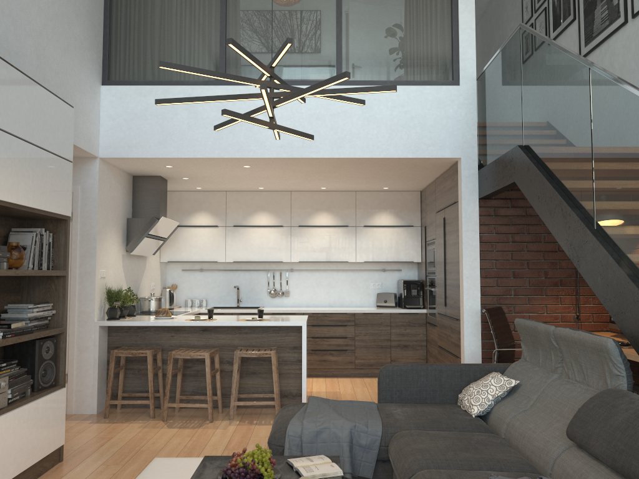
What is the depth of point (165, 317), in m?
5.53
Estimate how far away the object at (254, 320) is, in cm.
533.8
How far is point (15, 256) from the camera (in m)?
3.38
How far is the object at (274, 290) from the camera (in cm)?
754.8
